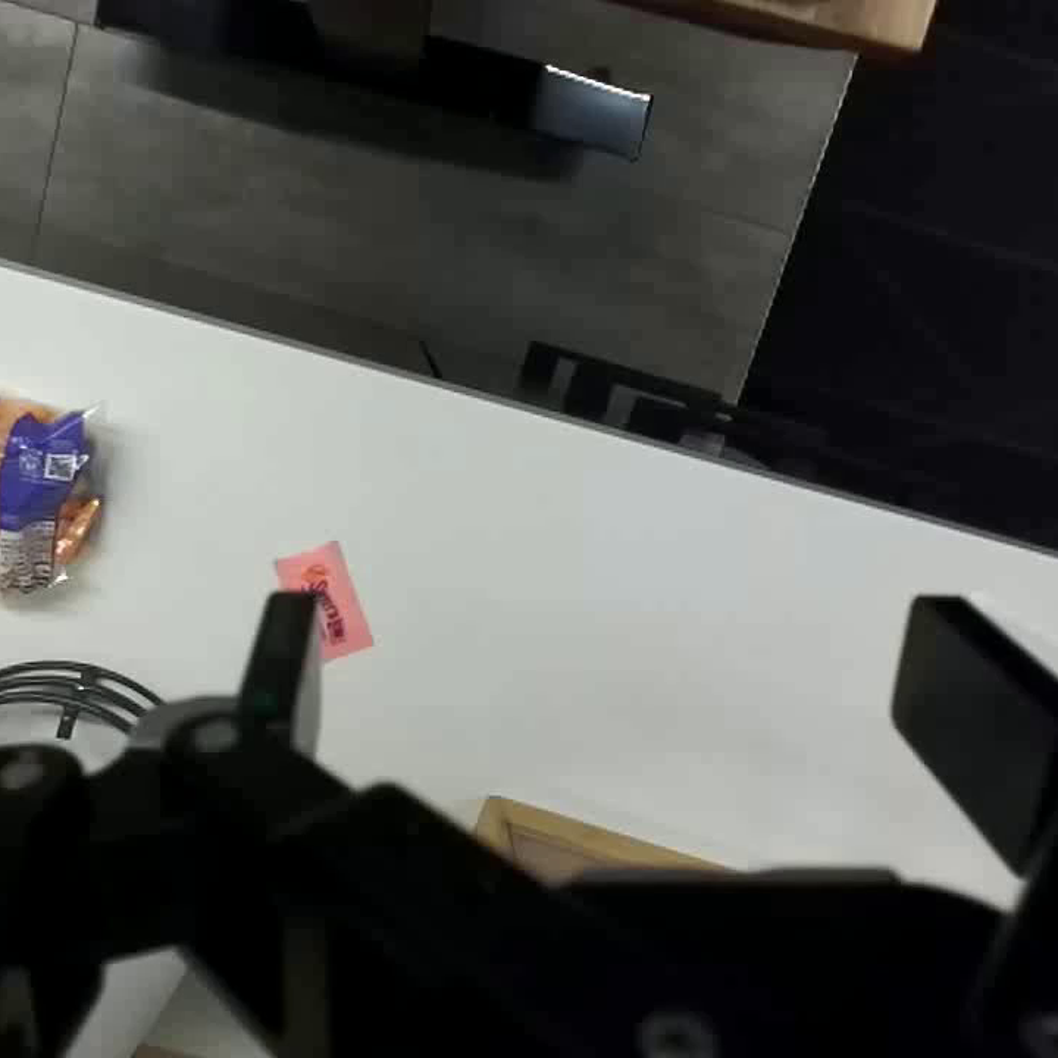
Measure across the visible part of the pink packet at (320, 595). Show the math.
Physical size ≈ 6.0 cm
Endpoints: (305, 553), (342, 656)
Size in pixels = √((342 − 305)² + (656 − 553)²) = 109 px
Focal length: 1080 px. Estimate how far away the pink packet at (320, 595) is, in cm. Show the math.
Depth = focal length × physical size ÷ size in pixels = 1080 × 6.0 ÷ 109 = 59.4 cm
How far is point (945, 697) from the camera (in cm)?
14.7
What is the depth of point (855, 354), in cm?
135.1
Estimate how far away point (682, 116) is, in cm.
129.3
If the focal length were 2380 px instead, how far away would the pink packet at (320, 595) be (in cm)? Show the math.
Depth = focal length × physical size ÷ size in pixels = 2380 × 6.0 ÷ 109 = 131.0 cm
